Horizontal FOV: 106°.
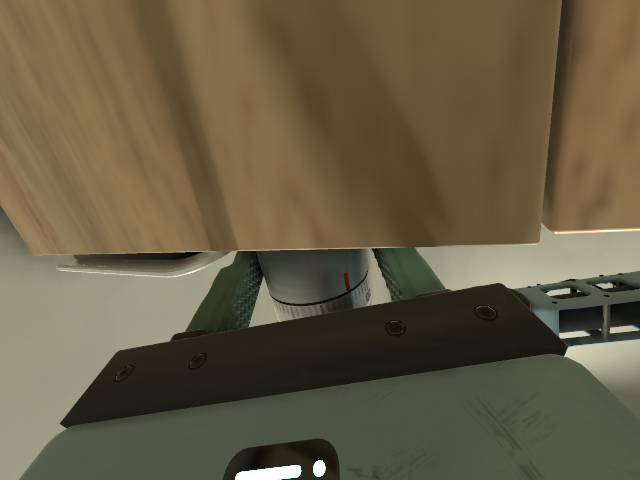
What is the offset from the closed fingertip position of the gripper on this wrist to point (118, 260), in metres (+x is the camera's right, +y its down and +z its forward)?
(-0.163, 0.018, 0.046)

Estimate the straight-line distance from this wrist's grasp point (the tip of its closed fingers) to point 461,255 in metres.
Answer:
1.59

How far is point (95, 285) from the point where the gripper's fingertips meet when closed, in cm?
32.1

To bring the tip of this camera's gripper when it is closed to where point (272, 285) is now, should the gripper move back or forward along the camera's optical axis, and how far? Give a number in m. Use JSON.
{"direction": "back", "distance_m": 0.025}

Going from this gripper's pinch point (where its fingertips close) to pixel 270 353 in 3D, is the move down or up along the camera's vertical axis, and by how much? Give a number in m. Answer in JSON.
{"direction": "down", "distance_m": 0.029}

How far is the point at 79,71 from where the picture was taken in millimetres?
109

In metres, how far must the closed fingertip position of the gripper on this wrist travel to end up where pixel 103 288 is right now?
0.32

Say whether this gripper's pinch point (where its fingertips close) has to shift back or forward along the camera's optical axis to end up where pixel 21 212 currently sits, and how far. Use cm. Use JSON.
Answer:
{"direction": "forward", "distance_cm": 6.1}

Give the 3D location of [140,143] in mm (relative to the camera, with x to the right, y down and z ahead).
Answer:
(-83, -44, 110)

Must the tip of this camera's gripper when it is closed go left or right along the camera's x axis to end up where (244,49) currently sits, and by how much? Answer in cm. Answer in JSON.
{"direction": "left", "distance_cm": 1.9}

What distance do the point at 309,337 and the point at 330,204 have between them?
0.04 m

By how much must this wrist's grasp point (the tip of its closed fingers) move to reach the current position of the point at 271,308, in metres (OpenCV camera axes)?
(-0.117, 0.171, 0.443)

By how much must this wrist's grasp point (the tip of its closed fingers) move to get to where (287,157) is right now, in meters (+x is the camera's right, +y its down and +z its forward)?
(-0.007, -0.027, -0.071)

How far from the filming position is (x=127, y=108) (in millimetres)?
105

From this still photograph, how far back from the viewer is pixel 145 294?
0.35m

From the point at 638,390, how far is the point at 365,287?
90.37 inches

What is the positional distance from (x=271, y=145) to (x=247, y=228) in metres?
0.04

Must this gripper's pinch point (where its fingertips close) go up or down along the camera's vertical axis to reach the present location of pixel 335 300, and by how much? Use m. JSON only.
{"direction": "down", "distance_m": 0.031}

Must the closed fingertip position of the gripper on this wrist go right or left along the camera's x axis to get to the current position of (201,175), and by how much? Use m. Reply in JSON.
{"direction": "left", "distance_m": 0.046}

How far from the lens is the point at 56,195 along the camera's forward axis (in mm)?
170
